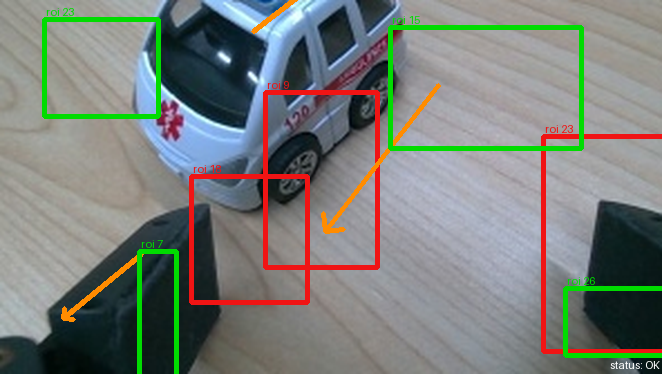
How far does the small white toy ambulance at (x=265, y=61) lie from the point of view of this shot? The depth is 94 millimeters.
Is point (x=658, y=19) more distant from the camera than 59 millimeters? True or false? true
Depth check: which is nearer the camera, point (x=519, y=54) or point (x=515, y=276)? I'd say point (x=515, y=276).
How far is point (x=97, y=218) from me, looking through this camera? Close to 117 millimeters.
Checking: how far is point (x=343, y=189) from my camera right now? About 118 millimeters from the camera.
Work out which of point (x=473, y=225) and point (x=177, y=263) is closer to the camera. Point (x=177, y=263), by the look of it.
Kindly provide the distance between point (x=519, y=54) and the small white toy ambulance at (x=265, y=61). Looks like 80 millimeters.
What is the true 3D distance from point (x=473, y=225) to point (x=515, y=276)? 15 millimeters
